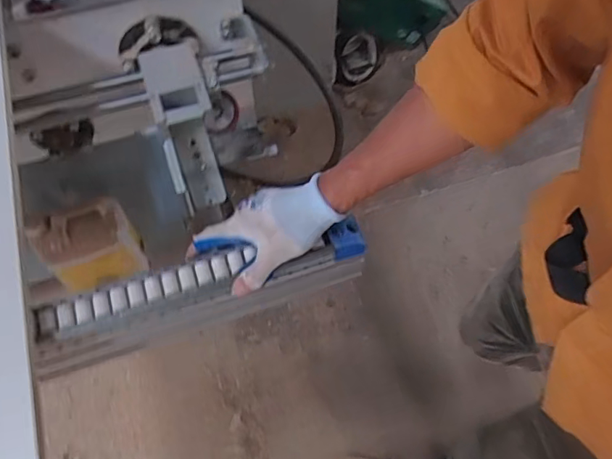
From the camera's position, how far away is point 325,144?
1.663 m

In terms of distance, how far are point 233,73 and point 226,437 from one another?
86.3 centimetres

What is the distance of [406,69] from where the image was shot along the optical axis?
1.842 meters

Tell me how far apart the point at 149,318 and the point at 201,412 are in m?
0.849

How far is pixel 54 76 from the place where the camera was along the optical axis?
0.824m

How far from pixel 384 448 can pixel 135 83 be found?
38.55 inches

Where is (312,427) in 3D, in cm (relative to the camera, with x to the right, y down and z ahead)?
(1.7, 48.2, 125.4)

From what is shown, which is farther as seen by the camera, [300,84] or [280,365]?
[300,84]

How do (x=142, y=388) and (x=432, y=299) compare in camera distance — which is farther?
(x=432, y=299)

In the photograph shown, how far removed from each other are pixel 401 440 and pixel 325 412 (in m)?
0.193

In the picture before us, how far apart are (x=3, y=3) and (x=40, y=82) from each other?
5.52 inches

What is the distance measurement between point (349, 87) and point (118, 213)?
1022 mm

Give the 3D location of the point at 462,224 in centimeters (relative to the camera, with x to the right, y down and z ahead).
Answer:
(47.3, -1.4, 154.6)

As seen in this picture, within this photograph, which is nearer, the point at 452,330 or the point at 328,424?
the point at 328,424

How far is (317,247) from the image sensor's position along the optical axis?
543mm

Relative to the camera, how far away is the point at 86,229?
40.69 inches

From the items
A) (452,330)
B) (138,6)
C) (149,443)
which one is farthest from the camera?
(452,330)

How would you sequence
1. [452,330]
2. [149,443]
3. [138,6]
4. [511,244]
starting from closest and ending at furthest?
[138,6], [149,443], [452,330], [511,244]

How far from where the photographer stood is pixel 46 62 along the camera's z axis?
0.790 metres

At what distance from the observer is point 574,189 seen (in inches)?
22.11

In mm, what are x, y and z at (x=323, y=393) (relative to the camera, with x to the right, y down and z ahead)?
(43, 416, 1306)

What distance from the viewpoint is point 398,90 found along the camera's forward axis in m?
1.800

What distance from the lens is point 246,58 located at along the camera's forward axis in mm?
823
